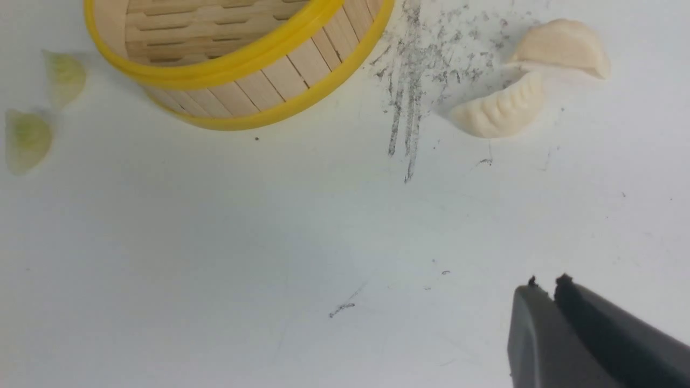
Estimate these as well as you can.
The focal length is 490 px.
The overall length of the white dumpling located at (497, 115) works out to 4.8 centimetres.
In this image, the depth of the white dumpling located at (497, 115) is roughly 27.9 centimetres.
